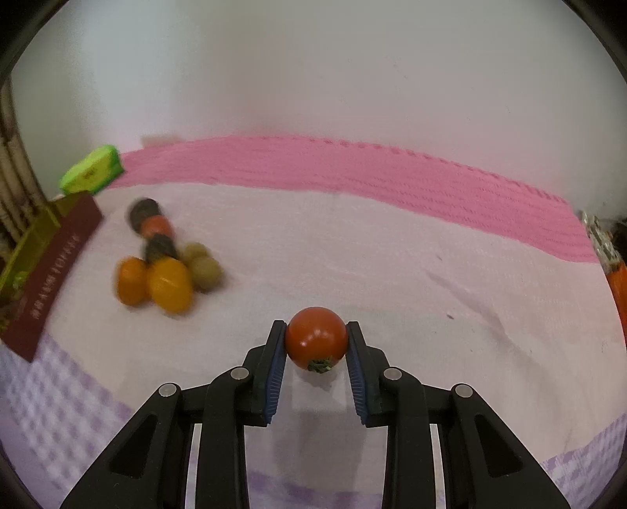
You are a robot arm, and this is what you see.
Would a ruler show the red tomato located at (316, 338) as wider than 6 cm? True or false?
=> false
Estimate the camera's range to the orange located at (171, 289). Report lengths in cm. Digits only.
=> 14.4
